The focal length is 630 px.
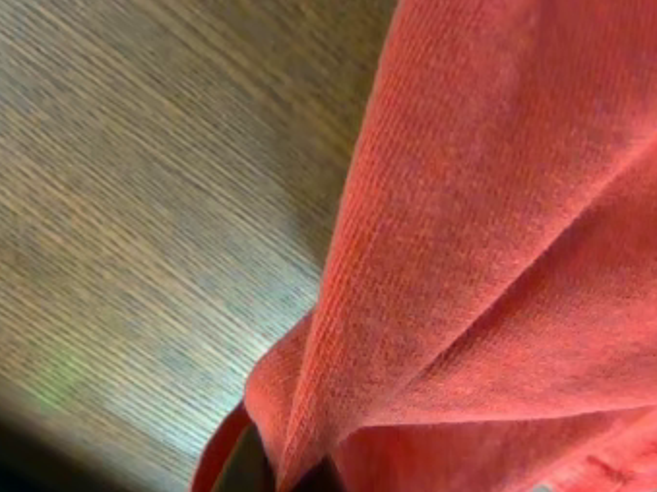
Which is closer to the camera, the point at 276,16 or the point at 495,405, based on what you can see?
the point at 276,16

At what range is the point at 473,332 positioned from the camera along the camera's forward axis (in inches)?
5.89

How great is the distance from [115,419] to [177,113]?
100 millimetres

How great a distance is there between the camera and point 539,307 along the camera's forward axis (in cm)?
15.0

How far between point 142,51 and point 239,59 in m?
0.022

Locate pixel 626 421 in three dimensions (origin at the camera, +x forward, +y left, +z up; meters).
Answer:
(0.178, -0.082, -0.048)

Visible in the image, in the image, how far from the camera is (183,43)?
0.138 metres

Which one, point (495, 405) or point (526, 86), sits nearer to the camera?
point (526, 86)

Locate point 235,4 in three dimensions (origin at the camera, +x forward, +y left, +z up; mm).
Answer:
(135, 20, 52)

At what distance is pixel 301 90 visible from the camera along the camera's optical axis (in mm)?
145

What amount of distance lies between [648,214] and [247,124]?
9.6cm

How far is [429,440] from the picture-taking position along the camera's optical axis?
0.549ft

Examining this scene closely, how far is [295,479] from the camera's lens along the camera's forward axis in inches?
2.93

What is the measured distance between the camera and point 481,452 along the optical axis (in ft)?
0.564

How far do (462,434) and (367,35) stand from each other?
0.344 ft

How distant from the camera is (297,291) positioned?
17.1 cm

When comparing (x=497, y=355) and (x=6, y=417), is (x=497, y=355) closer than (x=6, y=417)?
Yes

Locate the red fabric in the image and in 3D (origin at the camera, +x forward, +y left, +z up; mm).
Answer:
(595, 175), at (143, -59, 16)
